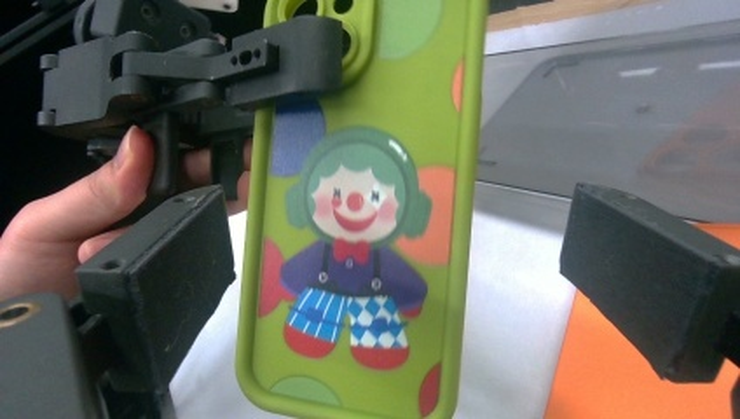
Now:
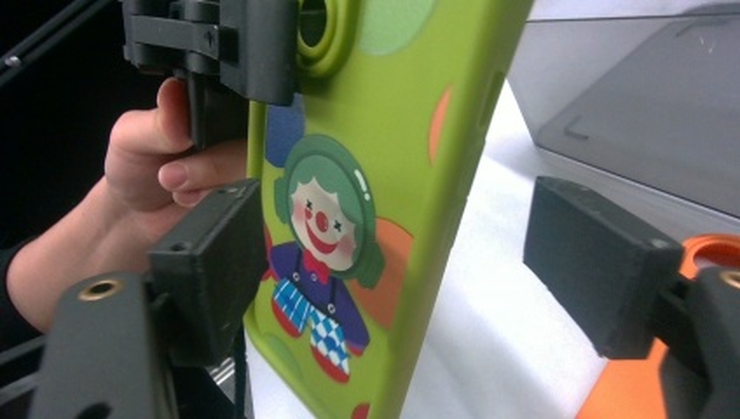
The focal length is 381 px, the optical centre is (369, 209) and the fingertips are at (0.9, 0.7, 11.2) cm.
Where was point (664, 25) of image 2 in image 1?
[534, 67]
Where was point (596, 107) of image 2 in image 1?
[497, 136]
